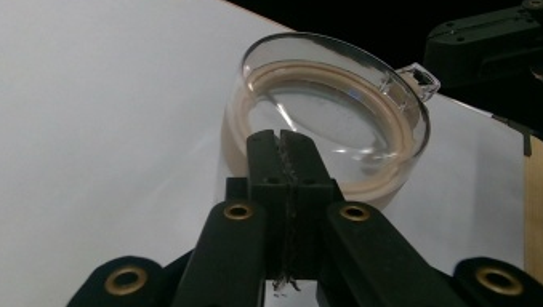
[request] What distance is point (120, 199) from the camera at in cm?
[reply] approximately 20.6 cm
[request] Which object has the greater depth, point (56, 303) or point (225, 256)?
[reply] point (56, 303)
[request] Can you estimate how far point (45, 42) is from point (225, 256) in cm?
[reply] approximately 30.9 cm
